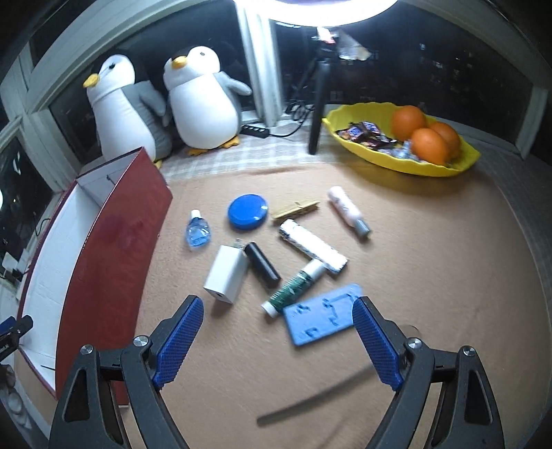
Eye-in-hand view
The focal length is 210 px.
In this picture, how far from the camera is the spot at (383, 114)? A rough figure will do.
Its depth is about 33 cm.
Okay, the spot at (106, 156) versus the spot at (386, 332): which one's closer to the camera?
Pretty sure it's the spot at (386, 332).
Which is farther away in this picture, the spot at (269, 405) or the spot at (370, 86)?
The spot at (370, 86) is further.
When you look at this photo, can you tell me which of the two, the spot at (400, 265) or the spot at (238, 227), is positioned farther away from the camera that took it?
The spot at (238, 227) is more distant.
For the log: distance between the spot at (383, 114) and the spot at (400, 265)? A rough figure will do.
About 32 cm.
